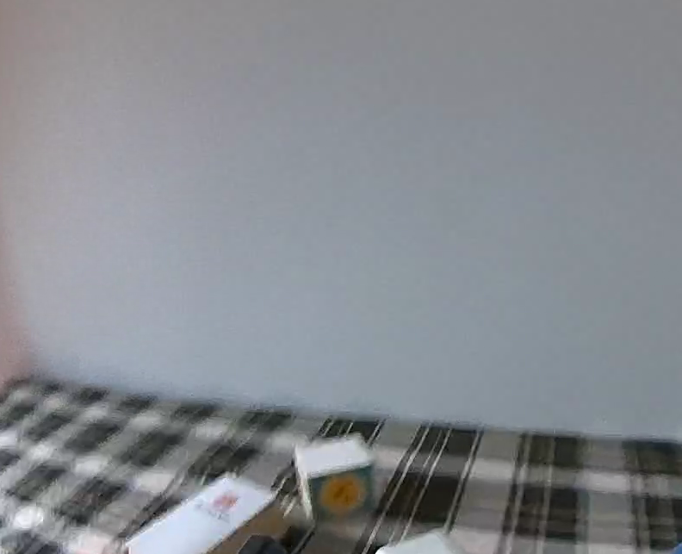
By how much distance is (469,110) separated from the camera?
0.31m

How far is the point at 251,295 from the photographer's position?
1.290 feet

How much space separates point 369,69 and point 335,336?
0.601 ft

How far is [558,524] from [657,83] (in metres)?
0.26

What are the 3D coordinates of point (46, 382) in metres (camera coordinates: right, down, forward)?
(-0.329, 0.091, 0.508)

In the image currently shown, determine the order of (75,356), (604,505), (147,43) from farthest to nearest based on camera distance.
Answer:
(75,356)
(147,43)
(604,505)

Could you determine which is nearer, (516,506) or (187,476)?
(516,506)

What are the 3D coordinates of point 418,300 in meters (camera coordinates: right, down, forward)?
(0.050, 0.015, 0.344)

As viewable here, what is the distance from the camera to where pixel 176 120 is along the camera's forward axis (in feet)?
1.29

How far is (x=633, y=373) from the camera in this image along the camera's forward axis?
295mm

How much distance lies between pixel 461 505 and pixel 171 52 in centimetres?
38.6

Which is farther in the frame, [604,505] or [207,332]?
[207,332]

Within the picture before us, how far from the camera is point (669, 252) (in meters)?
0.28

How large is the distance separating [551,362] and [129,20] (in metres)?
0.44

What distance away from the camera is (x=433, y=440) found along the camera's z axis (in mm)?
328

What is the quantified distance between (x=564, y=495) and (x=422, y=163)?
21.6 centimetres

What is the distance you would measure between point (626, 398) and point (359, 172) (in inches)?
9.01

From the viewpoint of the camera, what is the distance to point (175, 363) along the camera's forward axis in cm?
43.7

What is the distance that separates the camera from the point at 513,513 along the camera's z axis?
0.24 m

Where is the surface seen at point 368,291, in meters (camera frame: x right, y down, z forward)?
(0.018, 0.010, 0.356)

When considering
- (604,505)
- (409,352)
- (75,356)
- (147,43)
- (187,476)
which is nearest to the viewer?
(604,505)

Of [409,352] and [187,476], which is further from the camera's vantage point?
[409,352]

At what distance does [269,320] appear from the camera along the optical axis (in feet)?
1.28
